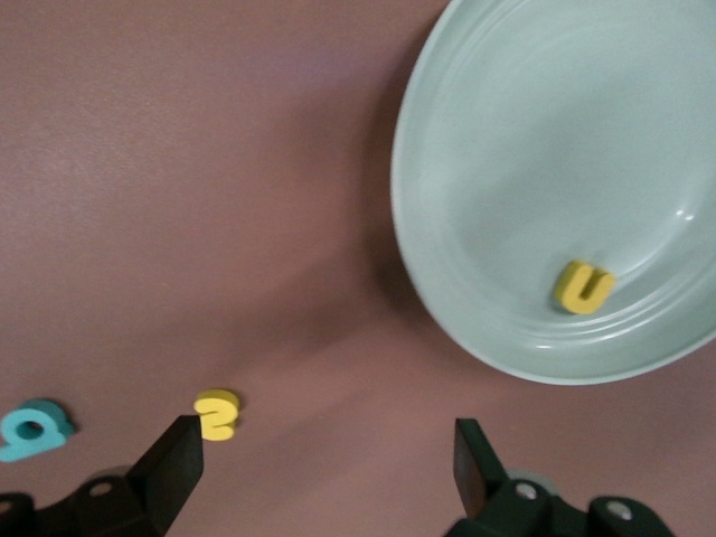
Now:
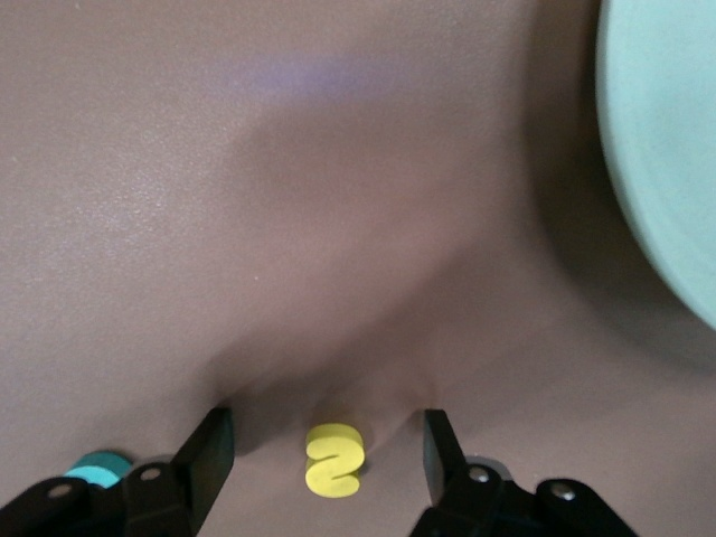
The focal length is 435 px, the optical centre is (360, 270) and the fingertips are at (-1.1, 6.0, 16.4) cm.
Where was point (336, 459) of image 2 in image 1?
[216, 414]
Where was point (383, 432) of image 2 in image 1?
[253, 400]
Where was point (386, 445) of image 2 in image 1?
[255, 408]
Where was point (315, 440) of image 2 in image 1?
[203, 399]
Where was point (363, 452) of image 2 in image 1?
[236, 411]
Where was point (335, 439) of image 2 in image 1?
[217, 400]
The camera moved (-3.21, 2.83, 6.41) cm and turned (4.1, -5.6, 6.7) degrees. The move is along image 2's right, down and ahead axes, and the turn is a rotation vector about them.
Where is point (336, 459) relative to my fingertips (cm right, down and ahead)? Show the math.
Same point in image 1: (216, 414)
Lens distortion: small
Corrected for the turn = (216, 414) rotated by (-4.1, 5.6, -6.7) degrees = (278, 459)
Parallax in x = 278 - 336 = -58 px
Pixels from centre = 278 - 360 = -82 px
Depth = (focal length * move right - pixels from centre * move ahead) / parallax = (435 * (-3.21) - (-82) * 6.41) / (-58) = (-1396.35 - (-525.62)) / (-58) = -870.73 / (-58) = 15.0 cm
Right of the camera = (x - centre x) * depth / focal length = (336 - 360) * 15.0 / 435 = -0.8 cm
Down from the camera = (y - centre y) * depth / focal length = (459 - 270) * 15.0 / 435 = 6.5 cm
Offset = (right, down, depth) - fingertips = (-0.8, 6.5, 15.0) - (-1.1, 6.0, 16.4) = (0.3, 0.5, -1.4) cm
Between the fingers? yes
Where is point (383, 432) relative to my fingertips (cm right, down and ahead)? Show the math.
Same point in image 1: (253, 400)
Lens distortion: small
Corrected for the turn = (253, 400) rotated by (-4.1, 5.6, -6.7) degrees = (313, 441)
Parallax in x = 313 - 383 = -70 px
Pixels from centre = 313 - 360 = -47 px
Depth = (focal length * move right - pixels from centre * move ahead) / parallax = (435 * (-3.21) - (-47) * 6.41) / (-70) = (-1396.35 - (-301.27)) / (-70) = -1095.08 / (-70) = 15.6 cm
Right of the camera = (x - centre x) * depth / focal length = (383 - 360) * 15.6 / 435 = 0.8 cm
Down from the camera = (y - centre y) * depth / focal length = (432 - 270) * 15.6 / 435 = 5.8 cm
Offset = (right, down, depth) - fingertips = (0.8, 5.8, 15.6) - (-1.1, 6.0, 16.4) = (1.9, -0.2, -0.8) cm
Between the fingers? yes
